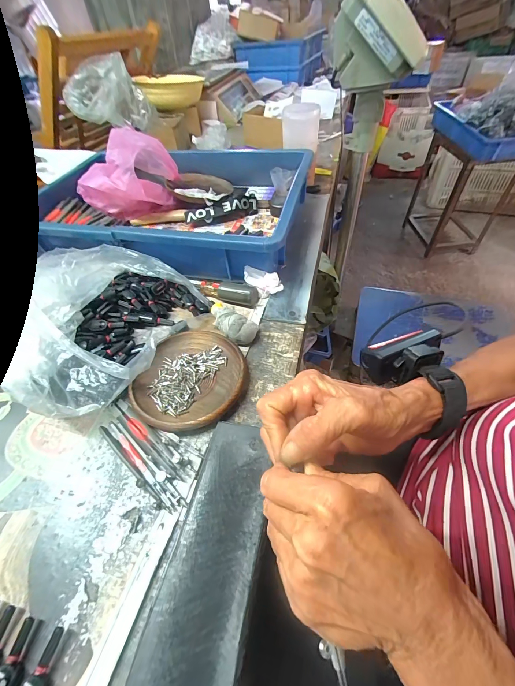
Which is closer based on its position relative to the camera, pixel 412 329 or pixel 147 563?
pixel 147 563

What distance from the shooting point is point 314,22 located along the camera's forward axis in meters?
1.169

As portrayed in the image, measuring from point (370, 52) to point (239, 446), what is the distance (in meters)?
0.622

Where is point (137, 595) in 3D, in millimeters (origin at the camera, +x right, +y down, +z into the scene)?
(-81, 170, 198)

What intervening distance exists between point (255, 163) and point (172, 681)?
0.621m

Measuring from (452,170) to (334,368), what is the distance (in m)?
1.345

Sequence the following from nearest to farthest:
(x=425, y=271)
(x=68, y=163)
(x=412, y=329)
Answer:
(x=68, y=163), (x=412, y=329), (x=425, y=271)

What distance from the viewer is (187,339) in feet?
1.090

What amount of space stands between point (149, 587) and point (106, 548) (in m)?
0.044

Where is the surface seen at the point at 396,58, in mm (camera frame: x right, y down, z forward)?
(213, -436, 449)

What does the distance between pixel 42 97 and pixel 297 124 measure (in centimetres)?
73.7

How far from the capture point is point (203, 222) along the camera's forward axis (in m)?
0.492

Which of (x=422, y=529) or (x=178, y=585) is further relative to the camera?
(x=178, y=585)

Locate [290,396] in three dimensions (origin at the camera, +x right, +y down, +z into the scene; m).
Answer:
(0.024, 0.039, 0.214)

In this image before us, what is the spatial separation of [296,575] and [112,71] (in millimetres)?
902

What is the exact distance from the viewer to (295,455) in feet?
0.634

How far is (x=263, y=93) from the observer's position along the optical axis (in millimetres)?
1102

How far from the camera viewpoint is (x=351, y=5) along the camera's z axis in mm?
423

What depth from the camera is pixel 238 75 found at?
1.007 metres

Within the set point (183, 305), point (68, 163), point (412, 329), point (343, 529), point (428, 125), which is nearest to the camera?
point (343, 529)

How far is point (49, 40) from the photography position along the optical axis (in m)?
0.663

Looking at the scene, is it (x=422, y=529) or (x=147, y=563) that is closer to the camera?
(x=422, y=529)

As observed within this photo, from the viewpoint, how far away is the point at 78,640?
0.615ft
